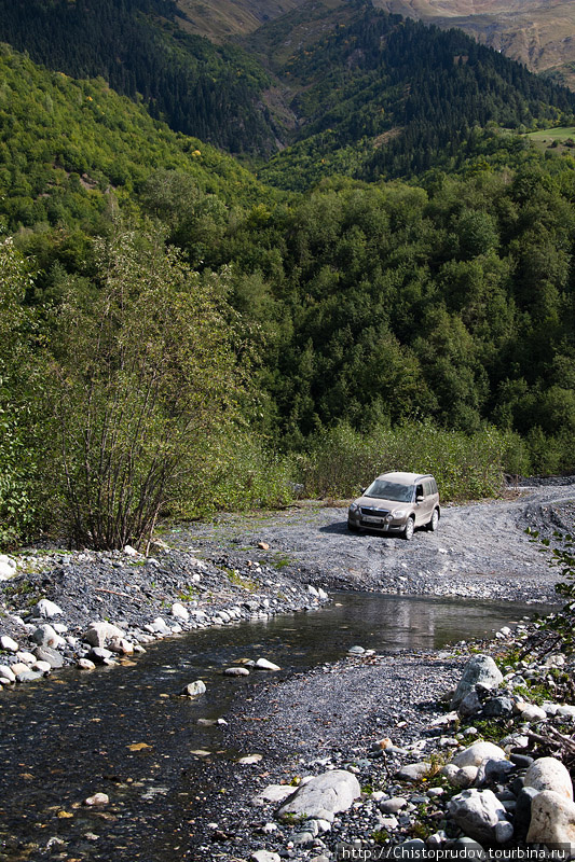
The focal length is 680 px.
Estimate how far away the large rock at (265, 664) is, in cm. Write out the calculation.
Edges: (254, 664), (281, 668)
Real size ≈ 37.7 cm
Size in the image = √((281 − 254)² + (668 − 664)²) = 27 px
Depth = focal length × real size / size in the image = 680 × 37.7 / 27 = 949.5 cm
